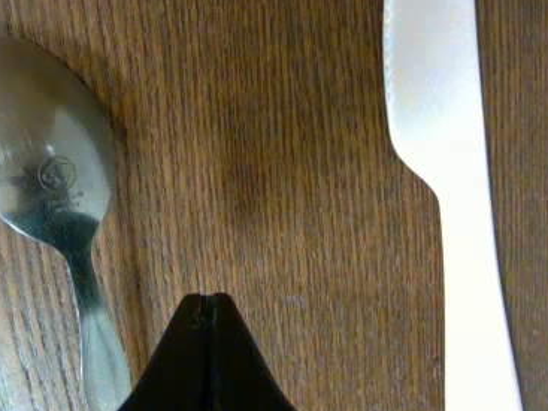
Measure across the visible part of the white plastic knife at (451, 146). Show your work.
Physical size ≈ 2.1 cm
Opposite edges: (396, 152), (484, 143)
Size in pixels = √((484 − 396)² + (152 − 143)²) = 88 px
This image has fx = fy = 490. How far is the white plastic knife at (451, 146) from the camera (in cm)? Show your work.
Distance = focal length × physical size / size in pixels = 490 × 2.1 / 88 = 11.7 cm
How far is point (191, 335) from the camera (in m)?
0.074
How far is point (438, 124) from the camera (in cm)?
11.2
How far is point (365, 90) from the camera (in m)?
0.112
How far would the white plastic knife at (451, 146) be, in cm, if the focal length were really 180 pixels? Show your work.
Distance = focal length × physical size / size in pixels = 180 × 2.1 / 88 = 4.3 cm
